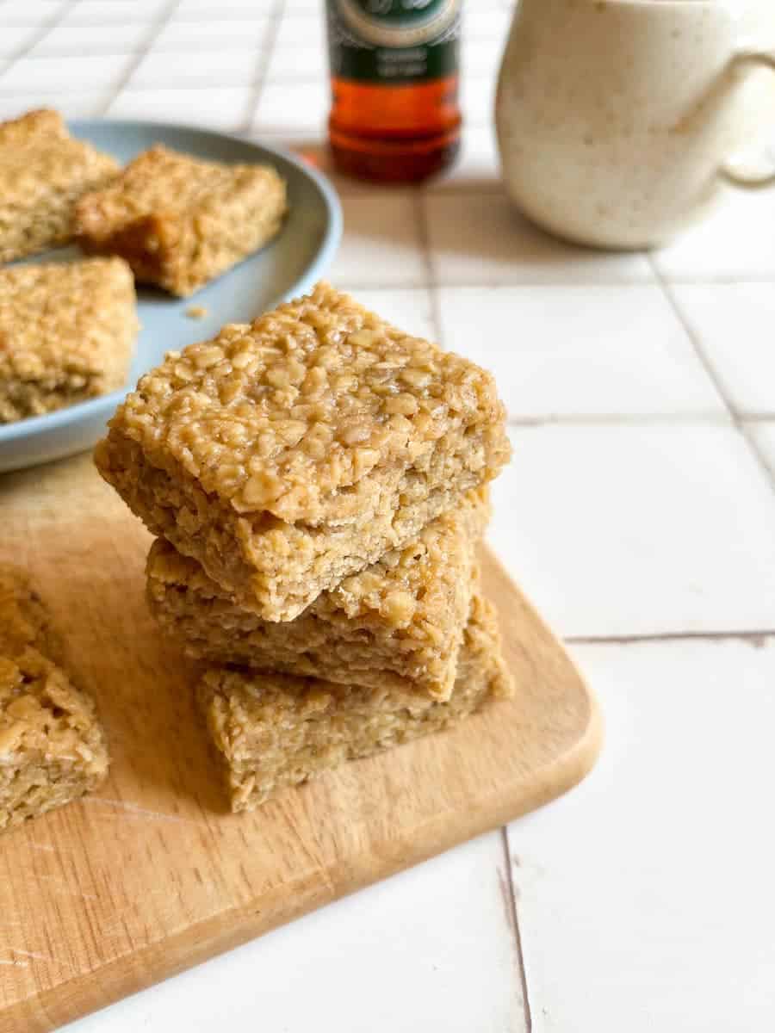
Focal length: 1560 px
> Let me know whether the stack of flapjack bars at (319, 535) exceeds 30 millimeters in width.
Yes.
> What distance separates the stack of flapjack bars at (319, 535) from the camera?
277 millimeters.
